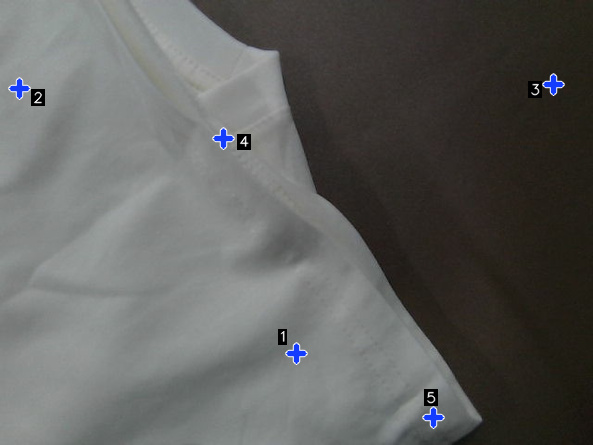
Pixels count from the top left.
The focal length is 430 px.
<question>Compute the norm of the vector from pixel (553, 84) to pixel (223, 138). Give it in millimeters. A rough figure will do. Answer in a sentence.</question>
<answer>They're about 131 mm apart.</answer>
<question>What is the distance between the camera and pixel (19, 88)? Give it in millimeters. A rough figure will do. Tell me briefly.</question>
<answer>About 172 mm.</answer>
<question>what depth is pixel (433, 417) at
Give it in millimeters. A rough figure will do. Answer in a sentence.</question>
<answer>The camera is 162 mm from pixel (433, 417).</answer>
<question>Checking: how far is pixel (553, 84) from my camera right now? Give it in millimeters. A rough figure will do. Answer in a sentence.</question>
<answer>It's roughly 169 mm from the lens.</answer>
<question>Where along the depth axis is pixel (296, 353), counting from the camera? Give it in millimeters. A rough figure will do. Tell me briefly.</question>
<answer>Estimated at 165 mm.</answer>
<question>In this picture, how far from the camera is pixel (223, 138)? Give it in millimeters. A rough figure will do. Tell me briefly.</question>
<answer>Around 161 mm.</answer>
